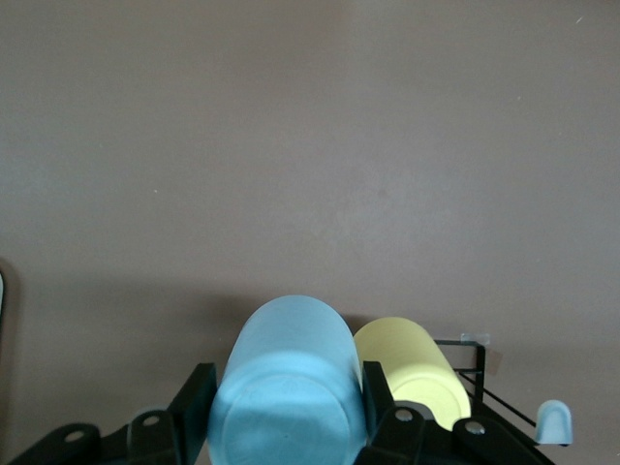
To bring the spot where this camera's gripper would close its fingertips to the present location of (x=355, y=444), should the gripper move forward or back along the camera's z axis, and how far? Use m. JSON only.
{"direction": "back", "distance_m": 0.028}

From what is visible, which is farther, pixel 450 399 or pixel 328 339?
pixel 450 399

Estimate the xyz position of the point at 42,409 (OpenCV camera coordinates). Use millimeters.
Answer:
(-253, 161, 348)

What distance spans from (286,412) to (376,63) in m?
0.35

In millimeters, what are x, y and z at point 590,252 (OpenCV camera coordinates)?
(293, 17, 393)

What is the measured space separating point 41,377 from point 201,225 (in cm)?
20.5

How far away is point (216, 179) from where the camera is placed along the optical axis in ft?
1.19

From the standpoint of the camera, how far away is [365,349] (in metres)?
0.26

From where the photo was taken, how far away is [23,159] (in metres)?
0.35

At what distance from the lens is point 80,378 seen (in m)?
0.35

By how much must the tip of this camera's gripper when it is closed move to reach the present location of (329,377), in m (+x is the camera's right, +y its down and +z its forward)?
(0.017, -0.010, -0.026)

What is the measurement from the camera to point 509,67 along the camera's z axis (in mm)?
389

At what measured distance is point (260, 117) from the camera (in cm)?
36.8

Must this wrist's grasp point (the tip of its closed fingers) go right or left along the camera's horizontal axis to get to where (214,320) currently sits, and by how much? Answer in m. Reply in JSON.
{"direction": "left", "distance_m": 0.085}

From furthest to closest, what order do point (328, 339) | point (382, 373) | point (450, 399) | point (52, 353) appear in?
point (52, 353)
point (450, 399)
point (328, 339)
point (382, 373)

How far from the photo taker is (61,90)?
35.4cm

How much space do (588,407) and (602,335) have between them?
3.00 inches

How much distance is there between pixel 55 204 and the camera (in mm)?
352

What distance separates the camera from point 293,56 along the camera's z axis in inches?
14.63

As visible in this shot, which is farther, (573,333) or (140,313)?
(573,333)

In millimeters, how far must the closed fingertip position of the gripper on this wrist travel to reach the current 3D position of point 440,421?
104

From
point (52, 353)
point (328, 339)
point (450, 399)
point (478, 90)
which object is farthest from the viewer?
point (478, 90)

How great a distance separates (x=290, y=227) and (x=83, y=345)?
225 mm

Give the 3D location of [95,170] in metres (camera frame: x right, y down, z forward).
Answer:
(-0.207, -0.063, 0.355)

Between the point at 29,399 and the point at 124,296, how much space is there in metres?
0.13

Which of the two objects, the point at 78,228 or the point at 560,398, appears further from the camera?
the point at 560,398

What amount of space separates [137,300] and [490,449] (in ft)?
1.11
